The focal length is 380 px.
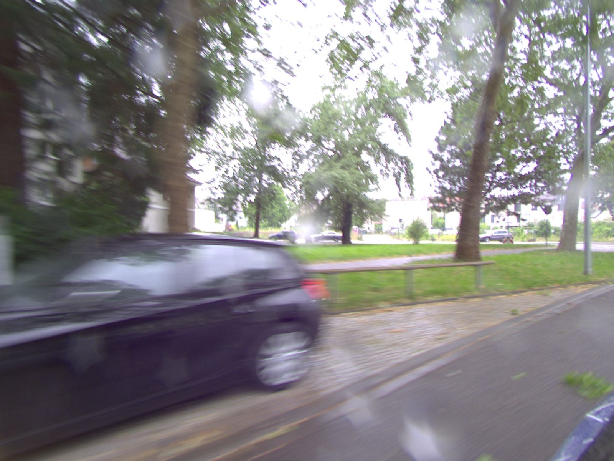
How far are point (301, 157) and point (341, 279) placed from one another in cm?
2660

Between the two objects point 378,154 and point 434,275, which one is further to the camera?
point 378,154

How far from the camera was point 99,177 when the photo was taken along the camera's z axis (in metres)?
13.6

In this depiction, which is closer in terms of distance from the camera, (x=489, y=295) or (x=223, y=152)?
(x=489, y=295)

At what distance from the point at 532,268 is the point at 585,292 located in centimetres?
289

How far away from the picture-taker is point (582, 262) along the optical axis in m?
14.1

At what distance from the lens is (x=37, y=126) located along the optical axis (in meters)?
14.1

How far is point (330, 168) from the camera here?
3015 centimetres

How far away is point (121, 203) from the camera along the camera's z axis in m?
11.5

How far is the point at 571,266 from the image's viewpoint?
13004 mm

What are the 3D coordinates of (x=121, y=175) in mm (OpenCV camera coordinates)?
(-5356, -1522, 10772)

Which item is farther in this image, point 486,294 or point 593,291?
point 593,291

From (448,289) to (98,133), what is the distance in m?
11.4

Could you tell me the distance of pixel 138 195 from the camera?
94.2 ft

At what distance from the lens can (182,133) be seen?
6.15 metres

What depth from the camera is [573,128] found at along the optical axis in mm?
21697

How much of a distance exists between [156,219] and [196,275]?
34195 millimetres

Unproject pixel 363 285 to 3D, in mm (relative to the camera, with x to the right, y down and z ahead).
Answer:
(1245, 1171, 8500)

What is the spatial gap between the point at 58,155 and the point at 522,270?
52.1 feet

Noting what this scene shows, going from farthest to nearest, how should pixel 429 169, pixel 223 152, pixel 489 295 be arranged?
pixel 223 152, pixel 429 169, pixel 489 295

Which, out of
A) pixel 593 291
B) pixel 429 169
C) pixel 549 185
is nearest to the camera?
pixel 593 291

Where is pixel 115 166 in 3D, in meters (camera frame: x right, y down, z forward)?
(-5.21, -1.67, 10.17)

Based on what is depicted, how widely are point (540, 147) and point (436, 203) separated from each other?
7.84m
